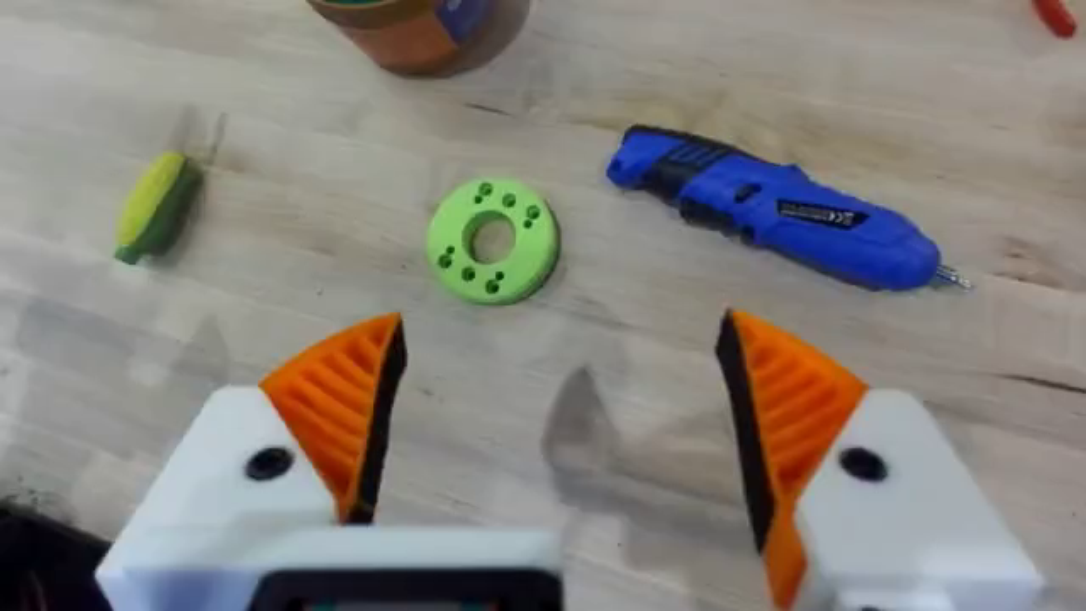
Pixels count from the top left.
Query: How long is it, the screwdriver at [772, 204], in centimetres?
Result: about 23.3 cm
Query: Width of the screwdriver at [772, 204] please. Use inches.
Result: about 2.0 in
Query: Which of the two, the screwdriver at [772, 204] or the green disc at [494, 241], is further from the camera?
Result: the green disc
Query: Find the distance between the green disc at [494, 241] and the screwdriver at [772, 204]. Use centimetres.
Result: about 18.7 cm
